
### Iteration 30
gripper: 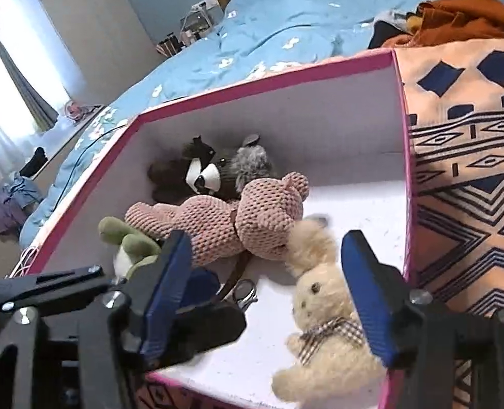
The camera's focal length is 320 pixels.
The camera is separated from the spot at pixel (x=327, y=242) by 8 inches.
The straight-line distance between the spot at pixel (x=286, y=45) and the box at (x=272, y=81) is 25 inches.

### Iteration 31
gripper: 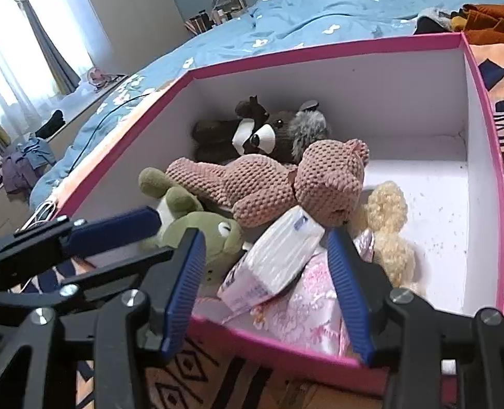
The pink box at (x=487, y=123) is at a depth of 5 inches.
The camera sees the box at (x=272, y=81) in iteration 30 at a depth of 10 inches.
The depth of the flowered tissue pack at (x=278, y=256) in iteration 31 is 7 inches.
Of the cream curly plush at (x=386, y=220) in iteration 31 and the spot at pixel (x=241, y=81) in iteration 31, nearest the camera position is the cream curly plush at (x=386, y=220) in iteration 31.
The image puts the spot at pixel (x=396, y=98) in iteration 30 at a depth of 9 inches.
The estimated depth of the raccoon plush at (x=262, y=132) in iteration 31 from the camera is 11 inches.
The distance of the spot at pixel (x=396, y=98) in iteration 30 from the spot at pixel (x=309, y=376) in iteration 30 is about 8 inches.
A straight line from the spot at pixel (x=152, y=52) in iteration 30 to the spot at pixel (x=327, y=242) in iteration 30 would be 119 inches long.
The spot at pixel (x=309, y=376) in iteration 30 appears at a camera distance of 6 inches.
